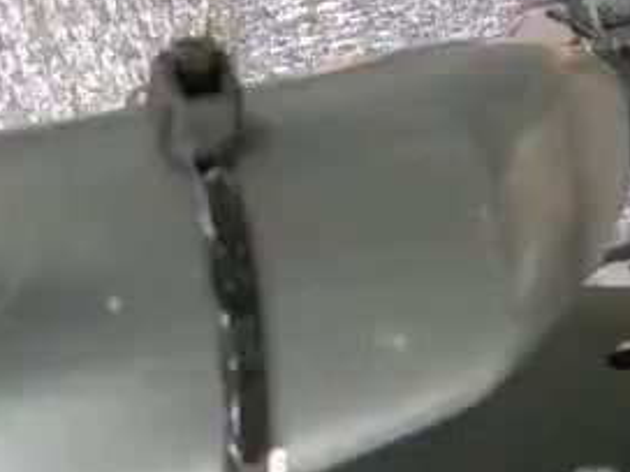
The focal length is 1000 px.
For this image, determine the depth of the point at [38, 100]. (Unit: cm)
Looks like 90.0cm.
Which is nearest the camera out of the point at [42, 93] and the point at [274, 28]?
The point at [274, 28] is closer.
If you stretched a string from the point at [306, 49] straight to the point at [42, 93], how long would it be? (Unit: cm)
28.2cm or so.
